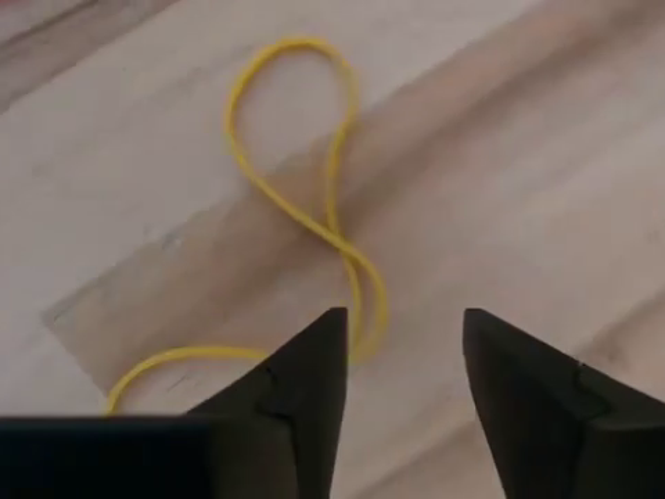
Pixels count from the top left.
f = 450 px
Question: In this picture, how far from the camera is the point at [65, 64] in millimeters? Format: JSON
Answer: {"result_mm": 110}

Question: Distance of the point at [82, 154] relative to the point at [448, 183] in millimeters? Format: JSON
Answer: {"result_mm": 92}

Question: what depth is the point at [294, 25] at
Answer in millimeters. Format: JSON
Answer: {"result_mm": 111}

